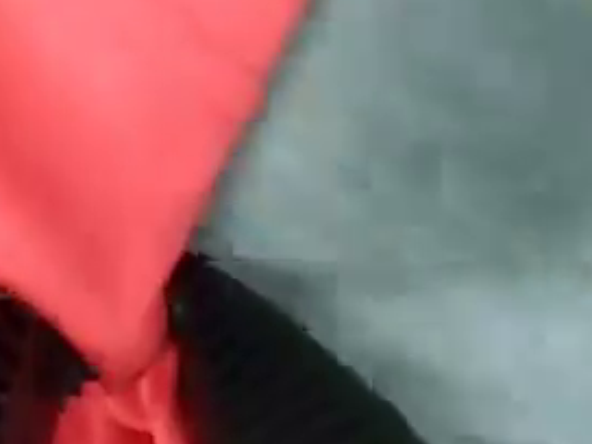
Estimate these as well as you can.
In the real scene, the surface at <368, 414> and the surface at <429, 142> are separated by 1.2 inches, point to point.
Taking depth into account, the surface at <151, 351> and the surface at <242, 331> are 0.6 inches apart.
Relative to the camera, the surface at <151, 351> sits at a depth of 4.8 inches.
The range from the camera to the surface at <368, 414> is 4.0 inches.
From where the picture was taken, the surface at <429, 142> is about 4.5 inches away.
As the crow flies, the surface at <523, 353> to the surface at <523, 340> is 0.1 inches.
